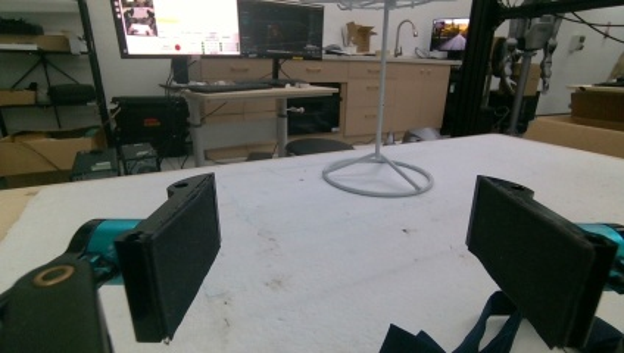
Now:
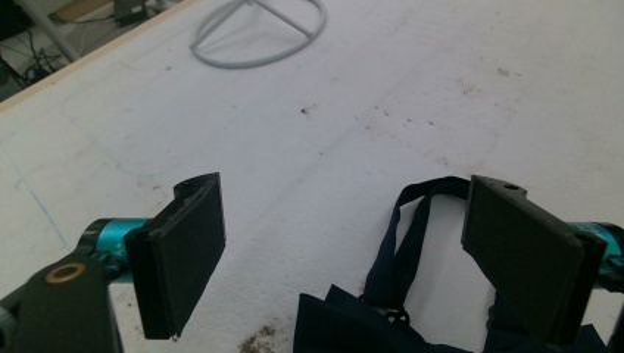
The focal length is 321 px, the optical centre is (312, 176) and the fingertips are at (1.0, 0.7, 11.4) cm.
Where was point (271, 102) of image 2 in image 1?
[378, 218]
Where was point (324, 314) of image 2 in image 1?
[412, 342]
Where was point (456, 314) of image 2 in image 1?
out of view
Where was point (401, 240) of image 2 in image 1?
[486, 343]
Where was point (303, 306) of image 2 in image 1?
[392, 335]
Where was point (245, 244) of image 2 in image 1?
[335, 297]
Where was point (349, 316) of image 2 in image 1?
[434, 348]
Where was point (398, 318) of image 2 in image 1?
out of view
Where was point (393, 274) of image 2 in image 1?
out of view
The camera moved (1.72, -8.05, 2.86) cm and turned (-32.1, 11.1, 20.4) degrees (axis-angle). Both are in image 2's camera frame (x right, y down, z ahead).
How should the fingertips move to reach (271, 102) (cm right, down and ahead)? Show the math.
Same point in image 1: (378, 218)
Lens distortion: small
With the camera's turn undone = (378, 218) rotated by (32.1, -11.1, -20.4) degrees = (295, 16)
Parallax in y = 16 - 102 = -86 px
Pixels from centre = 16 - 176 = -160 px
Depth = (focal length * move down - pixels from centre * move ahead) / parallax = (321 * (-8.05) - (-160) * 2.86) / (-86) = (-2584.05 - (-457.6)) / (-86) = -2126.45 / (-86) = 24.7 cm
Right of the camera = (x - centre x) * depth / focal length = (271 - 312) * 24.7 / 321 = -3.2 cm
Down from the camera = (y - centre y) * depth / focal length = (102 - 176) * 24.7 / 321 = -5.7 cm
Offset = (right, down, depth) - fingertips = (-3.2, -5.7, 24.7) - (1.0, 0.7, 11.4) = (-4.2, -6.4, 13.3) cm
Would the fingertips close on that exact spot? no
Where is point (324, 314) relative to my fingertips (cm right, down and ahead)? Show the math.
Same point in image 1: (412, 342)
Lens distortion: small
With the camera's turn undone = (412, 342) rotated by (32.1, -11.1, -20.4) degrees = (356, 121)
Parallax in y = 121 - 314 = -193 px
Pixels from centre = 121 - 176 = -55 px
Depth = (focal length * move down - pixels from centre * move ahead) / parallax = (321 * (-8.05) - (-55) * 2.86) / (-193) = (-2584.05 - (-157.3)) / (-193) = -2426.75 / (-193) = 12.6 cm
Right of the camera = (x - centre x) * depth / focal length = (324 - 312) * 12.6 / 321 = 0.5 cm
Down from the camera = (y - centre y) * depth / focal length = (314 - 176) * 12.6 / 321 = 5.4 cm
Offset = (right, down, depth) - fingertips = (0.5, 5.4, 12.6) - (1.0, 0.7, 11.4) = (-0.5, 4.7, 1.2) cm
Would the fingertips close on that exact spot? no
